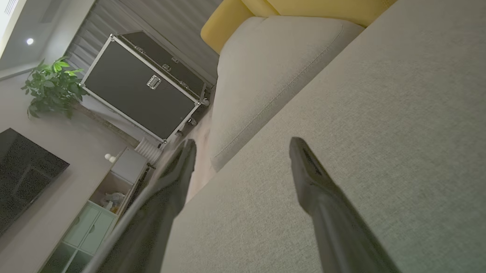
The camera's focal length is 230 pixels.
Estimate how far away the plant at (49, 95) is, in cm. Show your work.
True size ≈ 77.9 cm
Endpoints: (35, 117), (70, 67)
Size in pixels = √((70 - 35)² + (117 - 67)²) = 61 px
Depth = focal length × true size / size in pixels = 230 × 77.9 / 61 = 293.7 cm
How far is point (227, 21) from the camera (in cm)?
255.2
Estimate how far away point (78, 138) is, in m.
2.998
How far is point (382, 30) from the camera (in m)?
0.341
